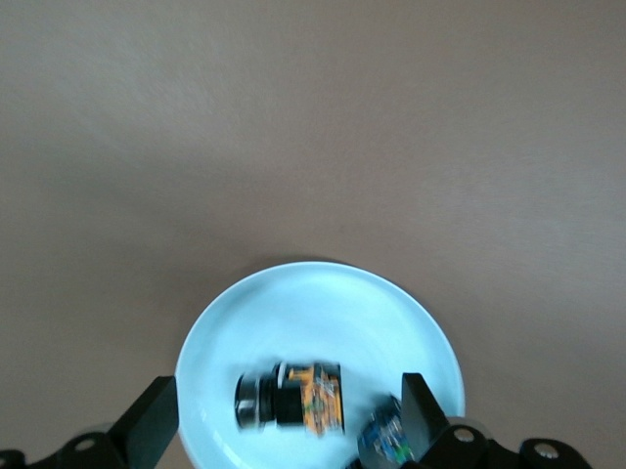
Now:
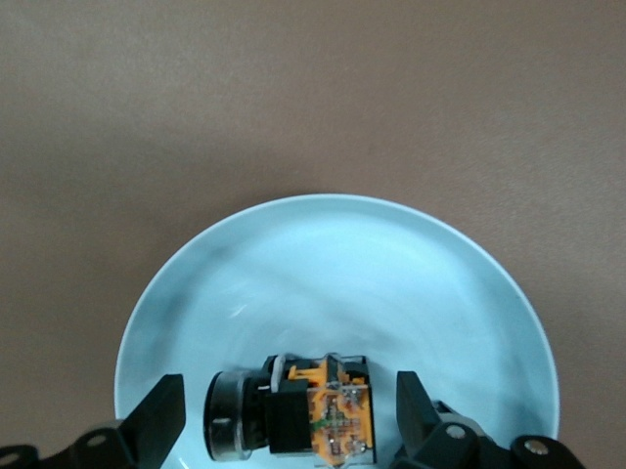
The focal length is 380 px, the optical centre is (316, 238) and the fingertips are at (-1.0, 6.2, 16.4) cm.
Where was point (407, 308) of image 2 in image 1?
[366, 331]
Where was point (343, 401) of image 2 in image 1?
[323, 393]
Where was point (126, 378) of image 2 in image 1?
[183, 371]
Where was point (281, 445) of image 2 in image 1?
[284, 419]
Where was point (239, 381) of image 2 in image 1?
[256, 380]
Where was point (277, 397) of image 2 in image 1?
[281, 391]
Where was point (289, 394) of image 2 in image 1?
[288, 388]
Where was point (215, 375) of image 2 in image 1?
[241, 376]
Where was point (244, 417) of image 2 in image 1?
[260, 403]
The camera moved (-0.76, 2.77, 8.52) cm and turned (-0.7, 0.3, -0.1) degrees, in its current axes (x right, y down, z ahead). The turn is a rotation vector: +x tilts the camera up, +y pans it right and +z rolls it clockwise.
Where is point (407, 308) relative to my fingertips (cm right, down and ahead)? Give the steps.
Same point in image 1: (366, 331)
Lens distortion: small
With the camera's turn undone = (366, 331) rotated by (0.7, -0.3, 0.1) degrees = (364, 326)
Disparity in x = 364 - 407 = -43 px
Pixels from centre = 364 - 316 = 48 px
Depth = (focal length × move right - pixels from centre × move ahead) / disparity = (380 × (-0.76) - 48 × 8.52) / (-43) = (-288.8 - 408.96) / (-43) = -697.76 / (-43) = 16.2 cm
Right of the camera = (x - centre x) × depth / focal length = (407 - 316) × 16.2 / 380 = 3.9 cm
Down from the camera = (y - centre y) × depth / focal length = (308 - 238) × 16.2 / 380 = 3.0 cm
From the fingertips = (right, down, depth) - fingertips = (3.9, 3.0, 16.2) - (-1.0, 6.2, 16.4) = (4.9, -3.2, -0.2) cm
If I closed now, would that point be between the fingertips? no
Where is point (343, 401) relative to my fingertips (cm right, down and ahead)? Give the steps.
Same point in image 1: (323, 393)
Lens distortion: small
With the camera's turn undone = (323, 393) rotated by (0.7, -0.3, 0.1) degrees = (321, 388)
Disparity in x = 321 - 343 = -22 px
Pixels from centre = 321 - 316 = 5 px
Depth = (focal length × move right - pixels from centre × move ahead) / disparity = (380 × (-0.76) - 5 × 8.52) / (-22) = (-288.8 - 42.6) / (-22) = -331.4 / (-22) = 15.1 cm
Right of the camera = (x - centre x) × depth / focal length = (343 - 316) × 15.1 / 380 = 1.1 cm
Down from the camera = (y - centre y) × depth / focal length = (401 - 238) × 15.1 / 380 = 6.5 cm
From the fingertips = (right, down, depth) - fingertips = (1.1, 6.5, 15.1) - (-1.0, 6.2, 16.4) = (2.1, 0.3, -1.3) cm
If I closed now, would that point be between the fingertips? maybe
